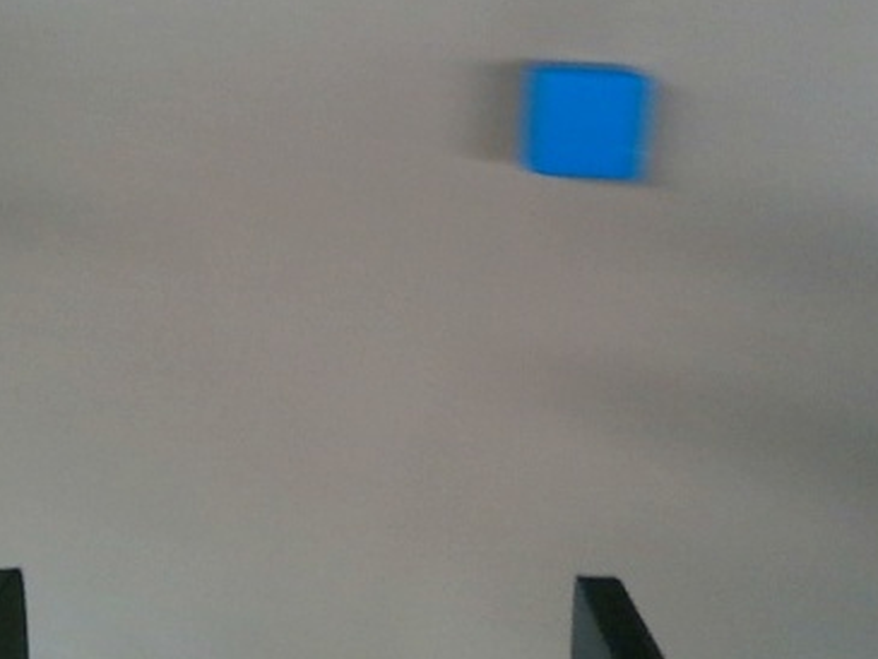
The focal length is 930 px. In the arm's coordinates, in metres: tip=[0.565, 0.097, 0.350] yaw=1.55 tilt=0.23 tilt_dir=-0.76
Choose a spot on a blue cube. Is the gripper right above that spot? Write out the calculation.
Blue cube: at (588, 111)
Going straight down, the gripper lands at: (445, 188)
Offset right in the image ≈ 0.068 m
Offset up in the image ≈ 0.047 m
Image right, in the arm's axes = (cos(yaw), sin(yaw)) = (cos(1.55), sin(1.55)) = (0.021, 1.000)
Image up, in the arm's axes = (-sin(yaw), cos(yaw)) = (-1.000, 0.021)
Move = offset right × image right + offset up × image up = 0.068 × (0.021, 1.000) + 0.047 × (-1.000, 0.021) = (-0.046, 0.069) m
New position = tip + move = (0.565, 0.097) + (-0.046, 0.069) = (0.519, 0.166) m
Distance to move = √((-0.046)² + 0.069²) = 0.083 m
Lined up (within 0.02 m)? 0.083 ≥ 0.02, so no
